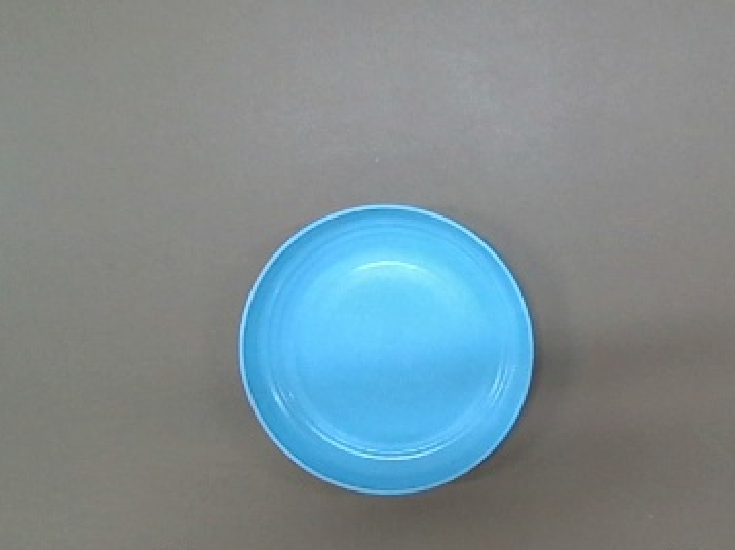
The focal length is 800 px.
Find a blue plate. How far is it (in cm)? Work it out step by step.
Position in the image: (384, 323)
Opposite edges: (241, 349), (532, 349)
Apparent span = 532 - 241 = 291 px
Actual span ≈ 19.6 cm
Distance = focal length · actual span / apparent span = 800 · 19.6 / 291 = 53.9 cm
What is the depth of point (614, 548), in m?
0.571
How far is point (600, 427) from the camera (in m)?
0.563
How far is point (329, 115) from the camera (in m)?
0.543
